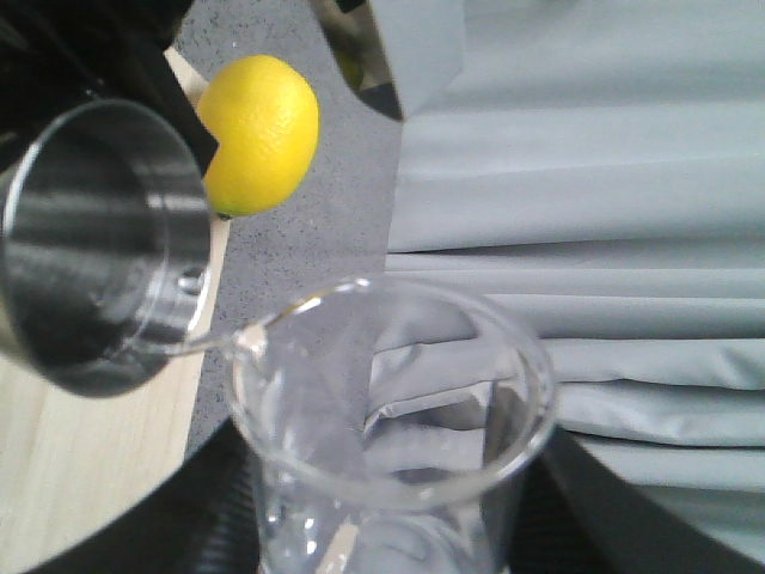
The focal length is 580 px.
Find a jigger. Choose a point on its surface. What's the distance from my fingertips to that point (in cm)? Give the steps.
Where the fingertips would meet: pixel (390, 432), depth ≈ 11.7 cm
Jigger: pixel (102, 239), depth ≈ 10.8 cm
Ahead = object depth − fingertip depth = 10.8 − 11.7 = -0.9 cm
Right of the fingertips ≈ -5.3 cm
Down from the fingertips ≈ -3.8 cm
Total distance = √(ahead² + right² + down²) = √((-0.9)² + (-5.3)² + (-3.8)²) = 6.6 cm
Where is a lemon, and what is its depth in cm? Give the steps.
Location: (257, 133)
Opposite edges: (251, 57), (270, 209)
Size in pixels = √((270 − 251)² + (209 − 57)²) = 153 px
Real size ≈ 7.6 cm
Depth = focal length × real size / size in pixels = 580 × 7.6 / 153 = 28.8 cm
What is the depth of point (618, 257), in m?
0.635
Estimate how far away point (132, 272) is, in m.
0.113
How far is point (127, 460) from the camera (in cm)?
27.5
